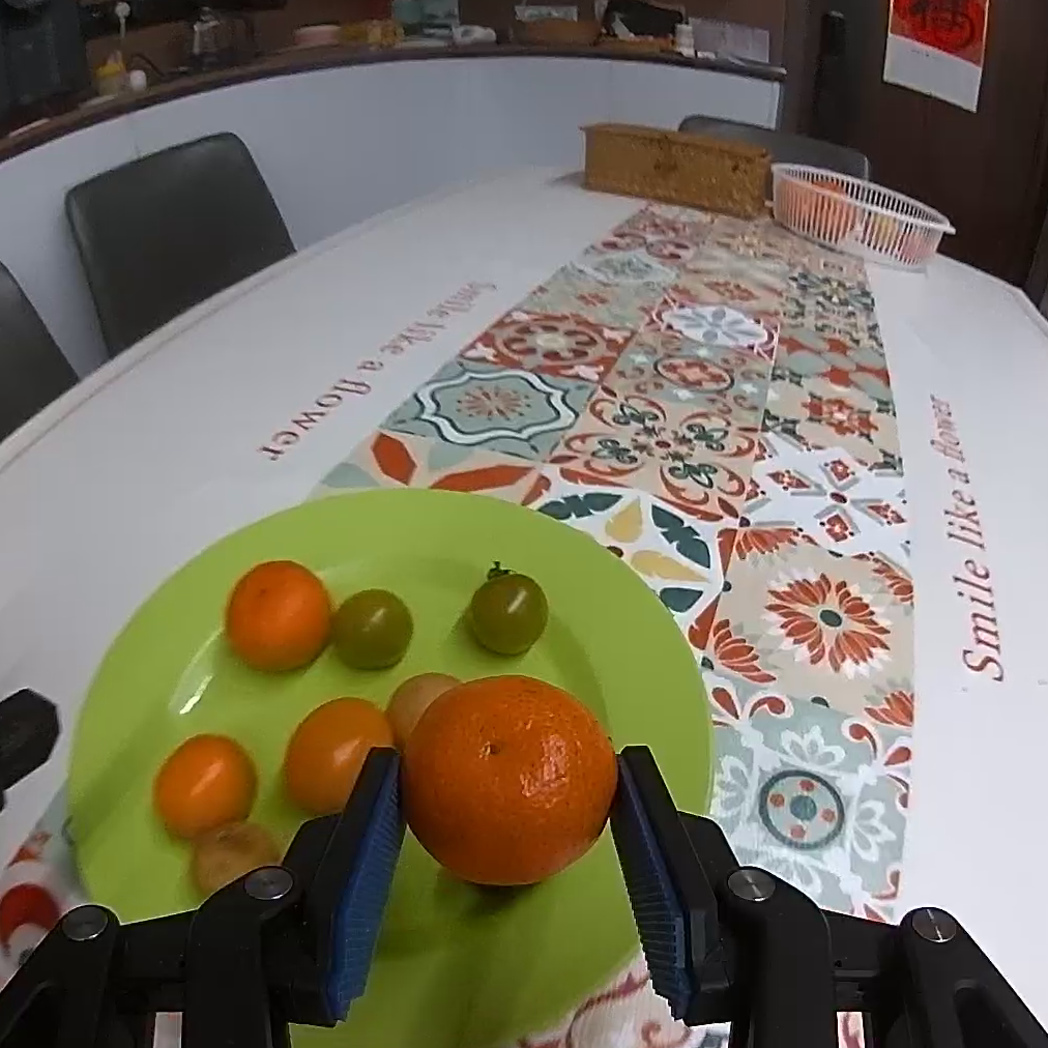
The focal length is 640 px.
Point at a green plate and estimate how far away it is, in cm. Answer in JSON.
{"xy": [473, 968], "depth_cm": 14.9}
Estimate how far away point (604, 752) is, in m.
0.11
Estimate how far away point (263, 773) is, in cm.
19.9
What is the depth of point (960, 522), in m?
0.29
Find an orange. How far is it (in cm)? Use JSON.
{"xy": [507, 773], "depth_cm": 10.2}
